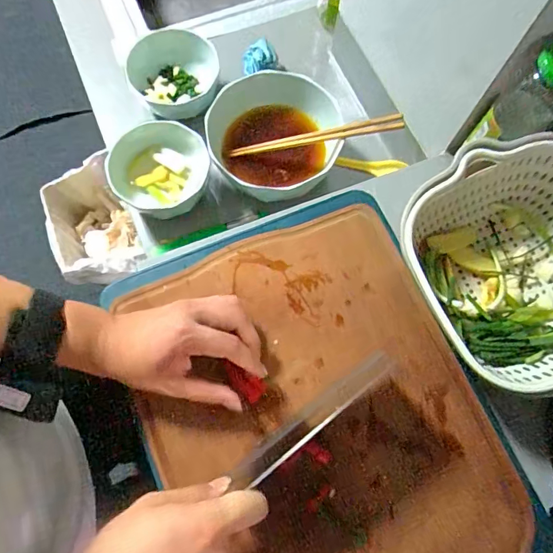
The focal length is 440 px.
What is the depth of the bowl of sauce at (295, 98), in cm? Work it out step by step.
Edges: (204, 121), (344, 121)
Real span: about 18.8 cm
Apparent span = 344 - 204 = 140 px
Distance from the camera = focal length * real span / apparent span = 440 * 18.8 / 140 = 59.1 cm
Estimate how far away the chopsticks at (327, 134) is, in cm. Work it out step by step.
Edges: (229, 156), (404, 120)
Real span: about 22.7 cm
Apparent span = sqrt((404 - 229)^2 + (156 - 120)^2) = 179 px
Distance from the camera = focal length * real span / apparent span = 440 * 22.7 / 179 = 55.8 cm
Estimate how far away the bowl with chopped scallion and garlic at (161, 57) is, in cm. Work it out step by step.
Edges: (125, 71), (220, 71)
Real span: about 13.4 cm
Apparent span = 220 - 125 = 95 px
Distance from the camera = focal length * real span / apparent span = 440 * 13.4 / 95 = 62.1 cm
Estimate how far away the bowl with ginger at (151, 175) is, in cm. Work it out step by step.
Edges: (104, 167), (210, 167)
Real span: about 13.6 cm
Apparent span = 210 - 104 = 106 px
Distance from the camera = focal length * real span / apparent span = 440 * 13.6 / 106 = 56.5 cm
